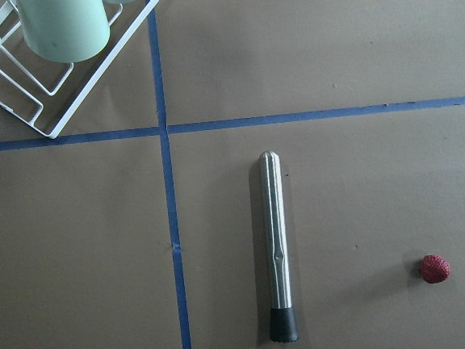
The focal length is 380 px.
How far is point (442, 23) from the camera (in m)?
0.462
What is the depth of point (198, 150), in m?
0.432
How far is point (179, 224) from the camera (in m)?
0.425
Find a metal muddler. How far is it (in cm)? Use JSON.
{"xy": [284, 329], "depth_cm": 40.2}
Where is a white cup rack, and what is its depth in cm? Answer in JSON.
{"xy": [49, 92], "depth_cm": 40.9}
